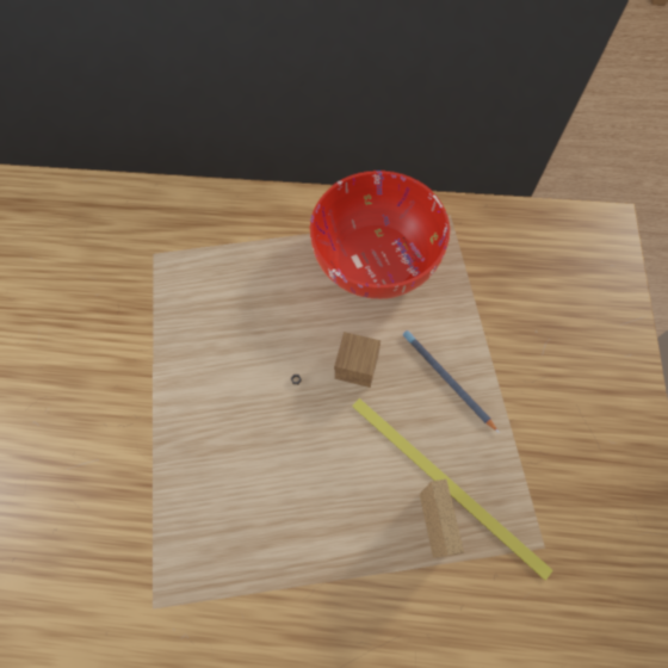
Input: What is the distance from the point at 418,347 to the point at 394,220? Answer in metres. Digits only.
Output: 0.151
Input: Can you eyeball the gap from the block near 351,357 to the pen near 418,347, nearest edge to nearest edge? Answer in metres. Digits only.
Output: 0.031
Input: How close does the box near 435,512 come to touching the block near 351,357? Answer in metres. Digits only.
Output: 0.107
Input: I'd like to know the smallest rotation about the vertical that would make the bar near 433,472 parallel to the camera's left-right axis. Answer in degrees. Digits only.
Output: 44
